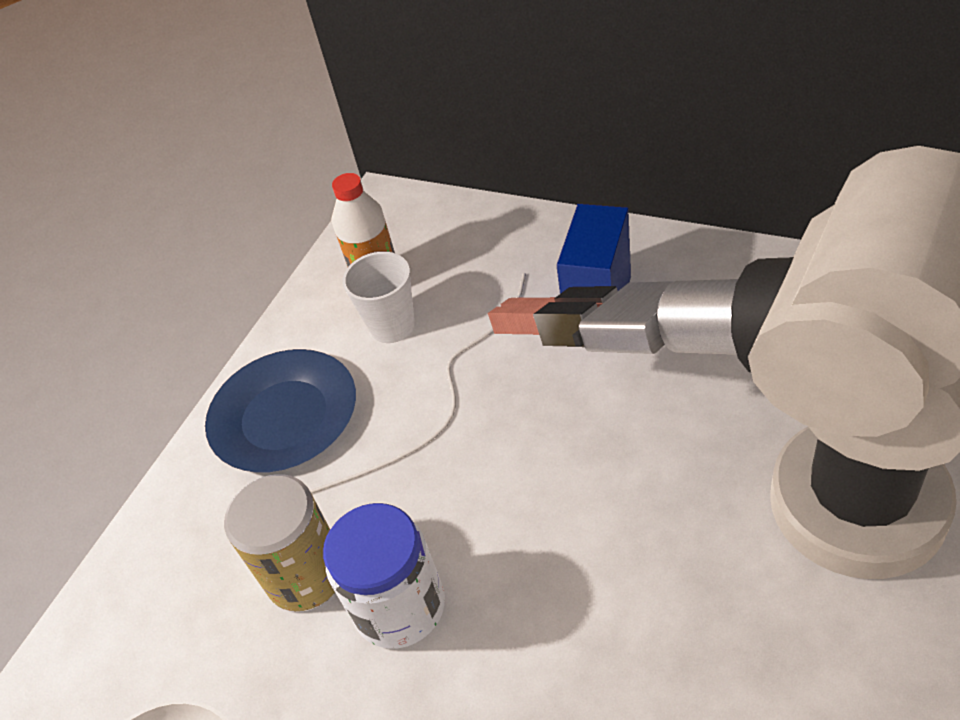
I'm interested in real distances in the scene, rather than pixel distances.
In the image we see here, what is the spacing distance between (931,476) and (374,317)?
1.760 feet

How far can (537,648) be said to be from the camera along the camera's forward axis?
0.76 m

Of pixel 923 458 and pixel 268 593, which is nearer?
pixel 923 458

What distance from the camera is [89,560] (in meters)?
0.88

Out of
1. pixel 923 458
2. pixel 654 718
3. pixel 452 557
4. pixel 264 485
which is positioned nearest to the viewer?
pixel 923 458

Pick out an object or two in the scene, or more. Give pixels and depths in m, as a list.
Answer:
- cup (377, 281): 1.004 m

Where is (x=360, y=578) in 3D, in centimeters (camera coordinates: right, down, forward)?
(-9.0, 16.4, 70.1)

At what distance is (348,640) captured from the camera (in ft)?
2.58

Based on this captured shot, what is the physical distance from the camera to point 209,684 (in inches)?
30.73

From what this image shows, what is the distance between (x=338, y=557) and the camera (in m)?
0.71

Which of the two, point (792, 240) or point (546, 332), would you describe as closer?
point (546, 332)

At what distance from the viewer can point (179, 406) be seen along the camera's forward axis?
6.415 feet

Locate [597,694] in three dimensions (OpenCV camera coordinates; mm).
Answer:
(91, 260, 727)

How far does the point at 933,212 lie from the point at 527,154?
0.58 m

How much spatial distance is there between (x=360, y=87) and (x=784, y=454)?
64.1 centimetres

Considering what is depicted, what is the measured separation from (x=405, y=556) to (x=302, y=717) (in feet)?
0.55

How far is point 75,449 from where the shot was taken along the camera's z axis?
1921 mm

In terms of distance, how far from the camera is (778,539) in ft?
2.59
